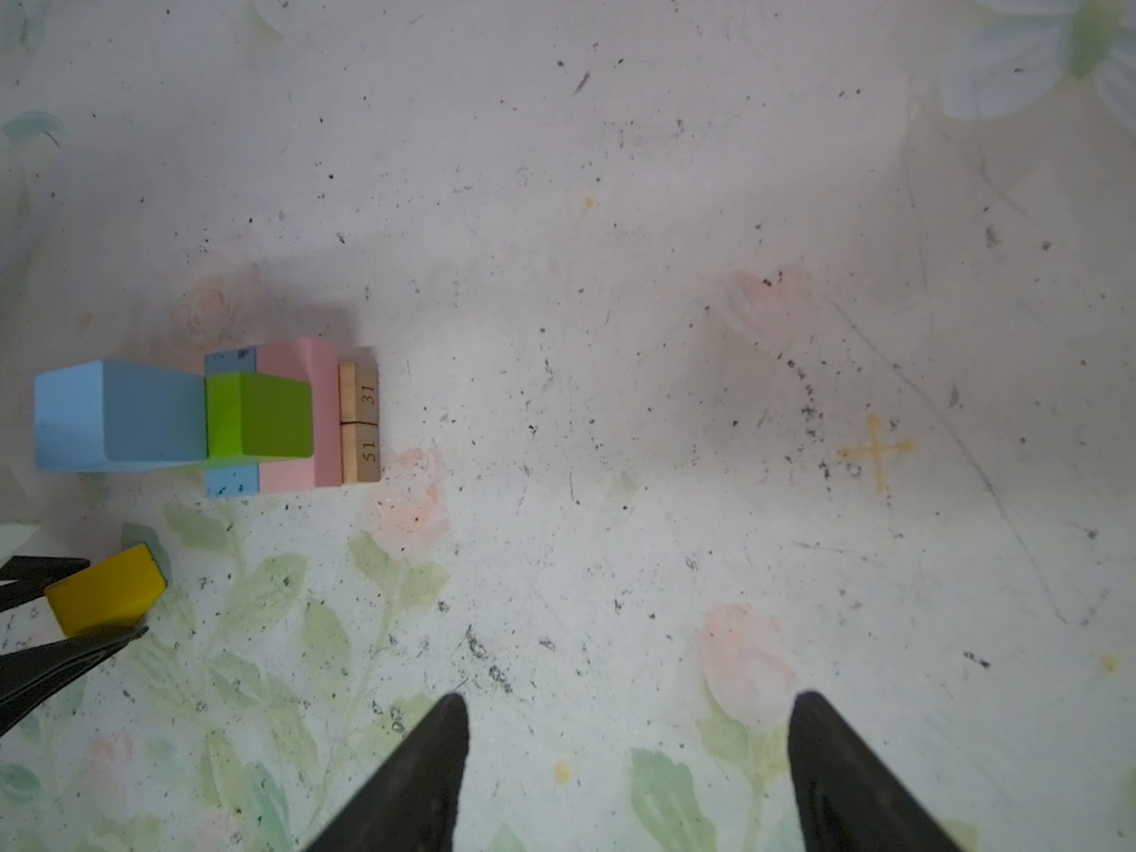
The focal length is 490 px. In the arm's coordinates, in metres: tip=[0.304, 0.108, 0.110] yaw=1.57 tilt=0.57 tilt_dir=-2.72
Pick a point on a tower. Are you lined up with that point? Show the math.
Tower: pixel (259, 416)
Where the gripper would land: (689, 591)
Offset right in the image ~ -0.151 m
Offset up in the image ~ 0.064 m
Image right, in the arm's axes = (cos(yaw), sin(yaw)) = (cos(1.57), sin(1.57)) = (0.001, 1.000)
Image up, in the arm's axes = (-sin(yaw), cos(yaw)) = (-1.000, 0.001)
Move = offset right * image right + offset up * image up = -0.151 * (0.001, 1.000) + 0.064 * (-1.000, 0.001) = (-0.064, -0.151) m
New position = tip + move = (0.304, 0.108) + (-0.064, -0.151) = (0.240, -0.043) m
Distance to move = sqrt((-0.064)**2 + (-0.151)**2) = 0.164 m
Lined up (within 0.02 m)? 0.164 >= 0.02, so no
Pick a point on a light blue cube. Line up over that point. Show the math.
Light blue cube: pixel (117, 416)
Where the gripper would land: (689, 591)
Offset right in the image ~ -0.165 m
Offset up in the image ~ 0.061 m
Image right, in the arm's axes = (cos(yaw), sin(yaw)) = (cos(1.57), sin(1.57)) = (0.001, 1.000)
Image up, in the arm's axes = (-sin(yaw), cos(yaw)) = (-1.000, 0.001)
Move = offset right * image right + offset up * image up = -0.165 * (0.001, 1.000) + 0.061 * (-1.000, 0.001) = (-0.061, -0.165) m
New position = tip + move = (0.304, 0.108) + (-0.061, -0.165) = (0.243, -0.057) m
Distance to move = sqrt((-0.061)**2 + (-0.165)**2) = 0.176 m
Already lined up (within 0.02 m)? 0.176 >= 0.02, so no
